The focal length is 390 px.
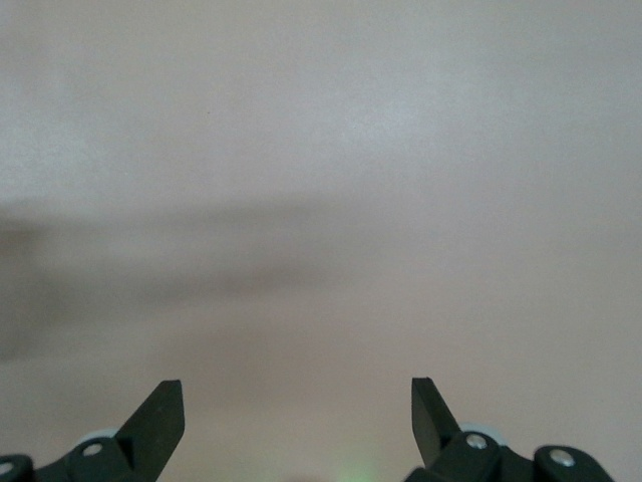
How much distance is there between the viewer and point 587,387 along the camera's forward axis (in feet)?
2.171

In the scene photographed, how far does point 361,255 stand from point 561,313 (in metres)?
0.344

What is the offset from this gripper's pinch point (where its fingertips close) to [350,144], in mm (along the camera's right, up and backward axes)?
(51, 204, -407)

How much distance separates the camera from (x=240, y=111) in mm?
560

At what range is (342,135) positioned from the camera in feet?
1.861

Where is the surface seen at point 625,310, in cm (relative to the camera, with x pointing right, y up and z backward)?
(49.4, -11.1, -62.8)

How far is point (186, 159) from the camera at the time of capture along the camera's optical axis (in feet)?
1.894

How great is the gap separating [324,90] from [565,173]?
0.379 m

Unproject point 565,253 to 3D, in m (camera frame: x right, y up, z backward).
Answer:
(0.380, -0.017, -0.606)

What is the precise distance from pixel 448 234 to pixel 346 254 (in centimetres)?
16.2

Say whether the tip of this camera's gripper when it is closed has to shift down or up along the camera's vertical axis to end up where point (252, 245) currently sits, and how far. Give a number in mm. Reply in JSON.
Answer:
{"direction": "up", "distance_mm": 55}

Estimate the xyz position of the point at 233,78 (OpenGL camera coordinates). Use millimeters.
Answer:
(-128, 233, -549)

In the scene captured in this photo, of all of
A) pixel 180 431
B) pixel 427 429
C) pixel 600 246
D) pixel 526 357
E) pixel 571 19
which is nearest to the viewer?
pixel 427 429

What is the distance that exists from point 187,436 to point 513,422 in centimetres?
57.9

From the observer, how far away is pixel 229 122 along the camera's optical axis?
56.4 cm

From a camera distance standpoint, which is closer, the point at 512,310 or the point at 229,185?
the point at 229,185

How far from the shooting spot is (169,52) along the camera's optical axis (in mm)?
541

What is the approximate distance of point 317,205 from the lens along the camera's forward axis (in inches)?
23.35

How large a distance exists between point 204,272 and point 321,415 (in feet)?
1.055

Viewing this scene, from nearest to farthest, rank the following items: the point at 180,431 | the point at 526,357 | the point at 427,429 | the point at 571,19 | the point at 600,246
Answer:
the point at 427,429 → the point at 180,431 → the point at 571,19 → the point at 600,246 → the point at 526,357

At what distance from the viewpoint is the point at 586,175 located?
0.577m

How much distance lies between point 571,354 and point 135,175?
761 mm

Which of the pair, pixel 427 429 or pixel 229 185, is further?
pixel 229 185

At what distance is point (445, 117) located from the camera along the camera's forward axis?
1.838 ft

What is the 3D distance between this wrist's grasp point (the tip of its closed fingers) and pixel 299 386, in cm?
53.7

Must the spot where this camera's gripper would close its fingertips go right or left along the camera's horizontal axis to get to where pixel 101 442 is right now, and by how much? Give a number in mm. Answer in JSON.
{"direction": "left", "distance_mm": 49}

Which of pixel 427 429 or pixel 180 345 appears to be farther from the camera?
pixel 180 345
